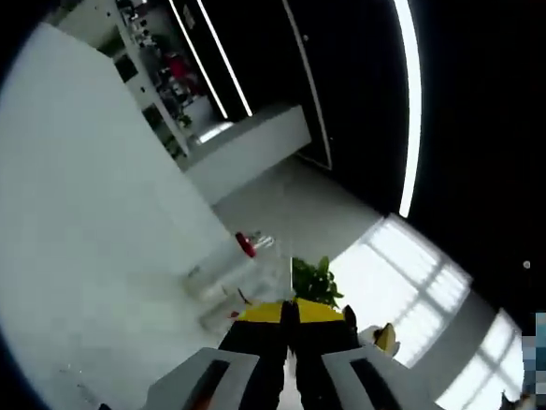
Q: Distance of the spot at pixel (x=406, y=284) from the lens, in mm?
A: Roughly 1915 millimetres from the viewpoint.
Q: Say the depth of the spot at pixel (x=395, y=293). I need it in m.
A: 1.903 metres or so.
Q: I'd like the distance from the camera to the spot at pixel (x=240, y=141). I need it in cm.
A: That's 276.7 centimetres.
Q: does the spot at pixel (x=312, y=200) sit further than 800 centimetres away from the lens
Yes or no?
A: no
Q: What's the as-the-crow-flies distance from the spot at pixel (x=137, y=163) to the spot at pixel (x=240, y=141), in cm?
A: That's roughly 252.8 centimetres.
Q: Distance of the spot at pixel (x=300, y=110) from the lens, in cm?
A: That's 296.0 centimetres.
